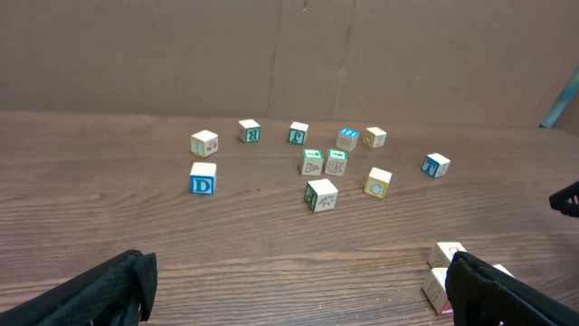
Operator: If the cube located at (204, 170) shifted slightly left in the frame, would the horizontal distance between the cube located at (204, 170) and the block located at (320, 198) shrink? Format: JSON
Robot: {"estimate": "no"}
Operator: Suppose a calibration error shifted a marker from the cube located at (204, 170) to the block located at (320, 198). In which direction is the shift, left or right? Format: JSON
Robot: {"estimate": "right"}
